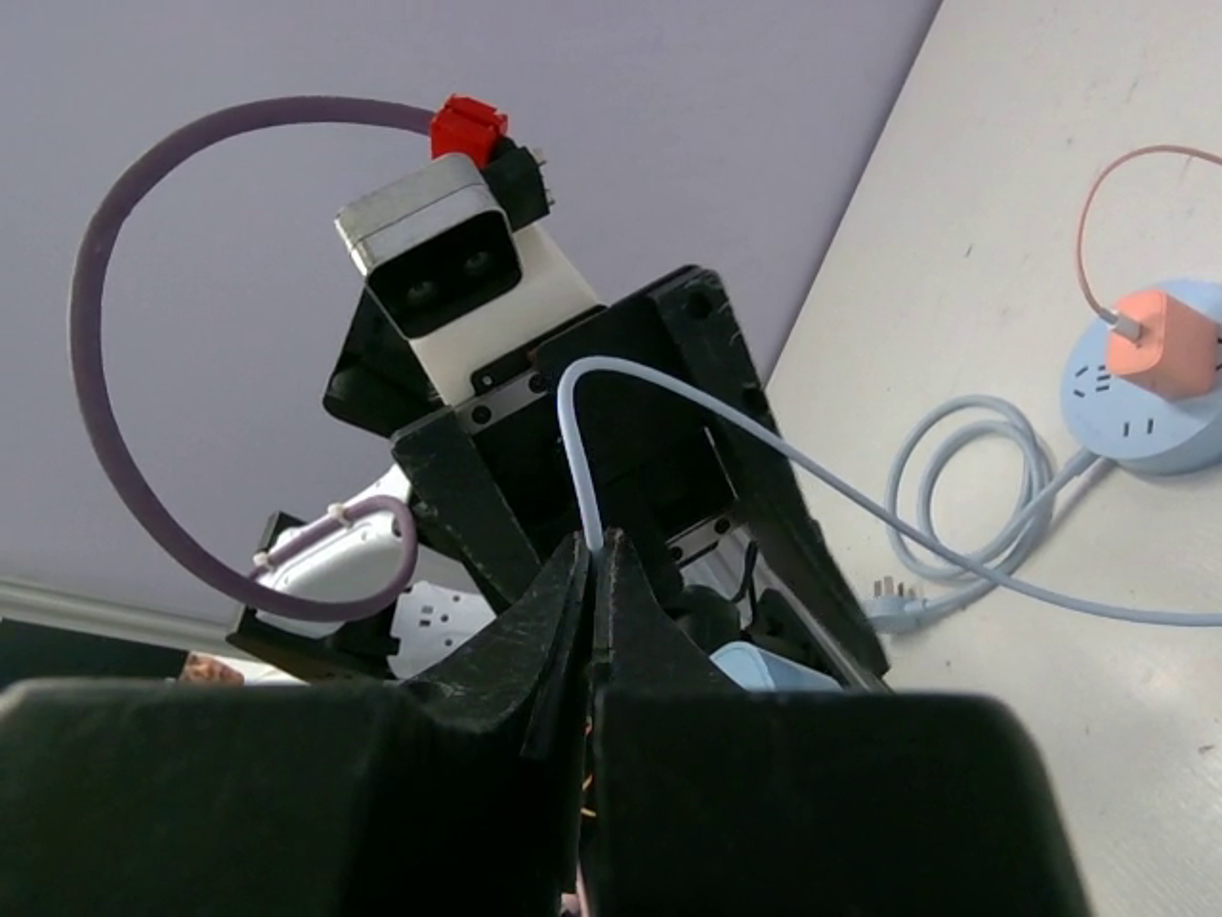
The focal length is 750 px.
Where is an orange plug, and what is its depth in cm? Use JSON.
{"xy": [1169, 362], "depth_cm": 35.1}
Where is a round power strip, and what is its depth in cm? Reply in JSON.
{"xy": [1127, 425], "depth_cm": 39.8}
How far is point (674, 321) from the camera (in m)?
0.220
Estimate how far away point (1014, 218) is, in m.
0.558
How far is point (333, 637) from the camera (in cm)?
51.2
